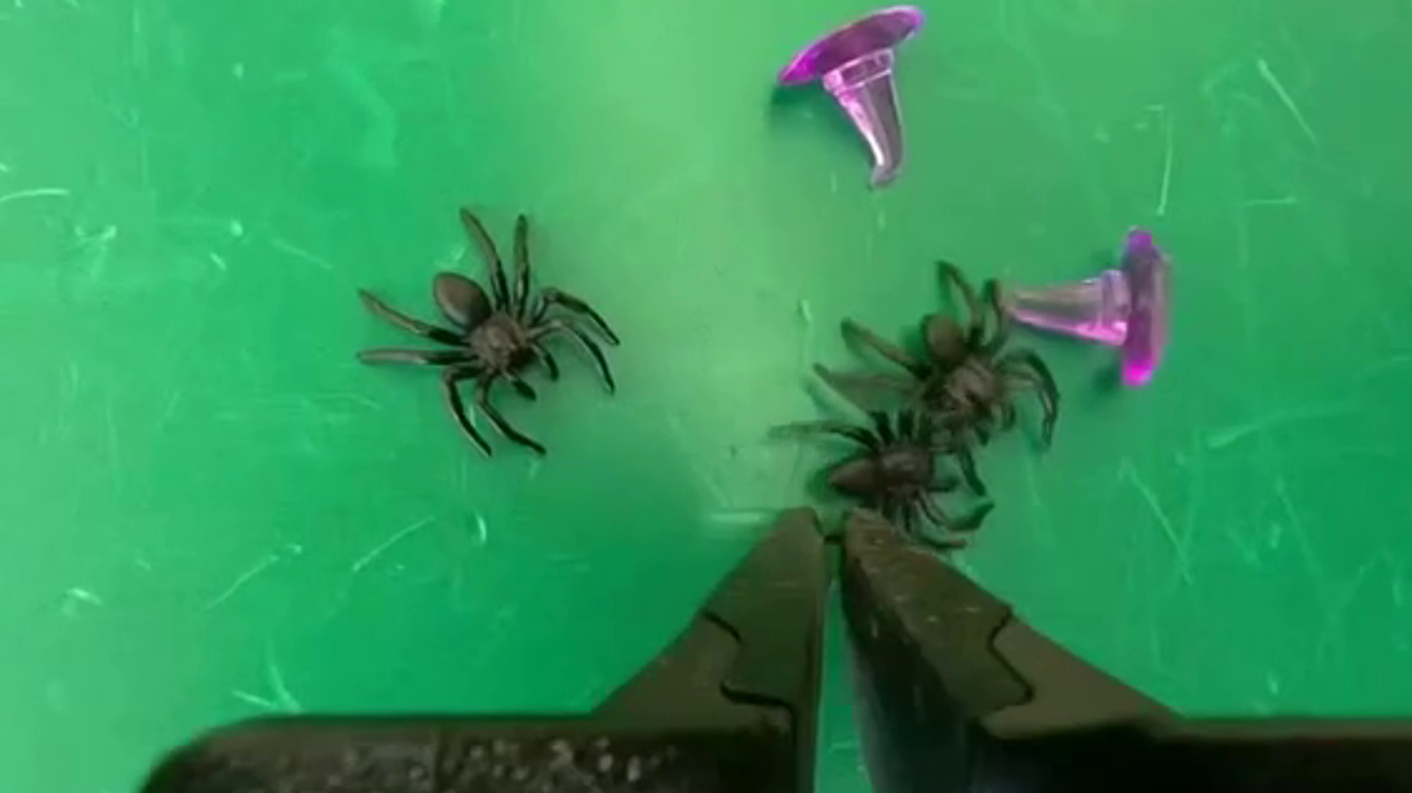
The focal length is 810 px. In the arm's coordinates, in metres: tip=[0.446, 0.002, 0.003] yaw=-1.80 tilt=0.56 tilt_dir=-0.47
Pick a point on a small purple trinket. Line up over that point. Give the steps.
Small purple trinket: pixel (847, 58)
Where the gripper would land: (825, 544)
Error right in the picture ≈ 0.003 m
Error up in the picture ≈ 0.072 m
Picture right, in the arm's axes = (cos(yaw), sin(yaw)) = (cos(-1.80), sin(-1.80)) = (-0.227, -0.974)
Picture up, in the arm's axes = (-sin(yaw), cos(yaw)) = (0.974, -0.227)
Move = error right * picture right + error up * picture up = 0.003 * (-0.227, -0.974) + 0.072 * (0.974, -0.227) = (0.069, -0.019) m
Goal = tip + move = (0.446, 0.002) + (0.069, -0.019) = (0.515, -0.017) m
Length of the move = sqrt(0.069^2 + (-0.019)^2) = 0.072 m
Lined up to begin with (within 0.02 m)? 0.072 >= 0.02, so no
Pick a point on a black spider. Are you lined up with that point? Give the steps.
Black spider: pixel (504, 318)
Where the gripper would land: (825, 544)
Error right in the picture ≈ -0.045 m
Error up in the picture ≈ 0.031 m
Picture right, in the arm's axes = (cos(yaw), sin(yaw)) = (cos(-1.80), sin(-1.80)) = (-0.227, -0.974)
Picture up, in the arm's axes = (-sin(yaw), cos(yaw)) = (0.974, -0.227)
Move = error right * picture right + error up * picture up = -0.045 * (-0.227, -0.974) + 0.031 * (0.974, -0.227) = (0.040, 0.037) m
Goal = tip + move = (0.446, 0.002) + (0.040, 0.037) = (0.486, 0.039) m
Length of the move = sqrt(0.040^2 + 0.037^2) = 0.054 m
Lined up (within 0.02 m)? 0.054 >= 0.02, so no
